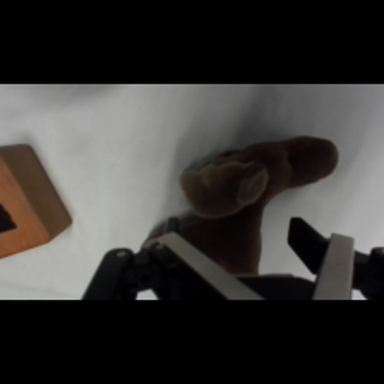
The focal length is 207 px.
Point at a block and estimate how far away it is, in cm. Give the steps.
Pixel: (26, 201)
Endpoints: (36, 153), (36, 246)
Span in the image = 246 - 153 = 93 px
True span ≈ 8.3 cm
Distance from the camera = focal length · true span / span in the image = 207 · 8.3 / 93 = 18.5 cm
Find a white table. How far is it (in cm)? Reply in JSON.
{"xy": [112, 137], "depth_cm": 18.4}
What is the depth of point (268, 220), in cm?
20.1
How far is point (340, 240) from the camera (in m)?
0.105
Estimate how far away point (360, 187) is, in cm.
19.1
